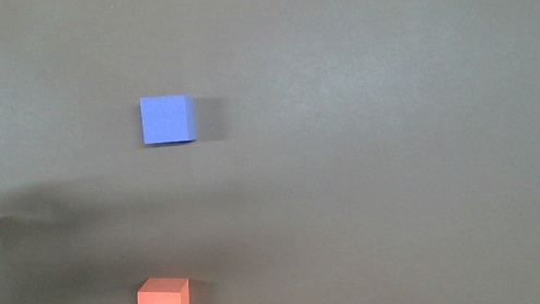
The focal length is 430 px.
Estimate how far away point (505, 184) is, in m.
0.606
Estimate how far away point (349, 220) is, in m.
0.625
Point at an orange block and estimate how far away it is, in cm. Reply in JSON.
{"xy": [163, 296], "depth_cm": 59.4}
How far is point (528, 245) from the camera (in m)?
0.618
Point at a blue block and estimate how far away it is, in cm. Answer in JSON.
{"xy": [167, 115], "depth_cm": 55.1}
